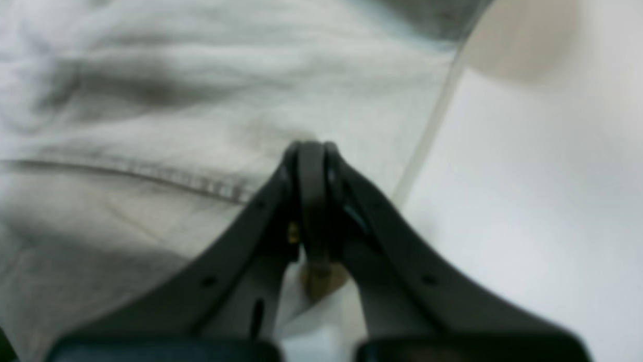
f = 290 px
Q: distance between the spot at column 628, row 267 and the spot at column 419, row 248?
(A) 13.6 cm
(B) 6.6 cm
(A)
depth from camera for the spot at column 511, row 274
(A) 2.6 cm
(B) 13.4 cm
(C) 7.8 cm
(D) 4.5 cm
(B)
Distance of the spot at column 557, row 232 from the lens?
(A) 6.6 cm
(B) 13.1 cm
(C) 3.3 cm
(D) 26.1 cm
(B)
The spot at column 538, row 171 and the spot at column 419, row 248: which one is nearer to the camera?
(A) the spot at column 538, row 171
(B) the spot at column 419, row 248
(B)
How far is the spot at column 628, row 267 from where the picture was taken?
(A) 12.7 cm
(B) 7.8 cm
(A)
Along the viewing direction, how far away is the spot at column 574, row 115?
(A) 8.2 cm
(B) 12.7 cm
(B)
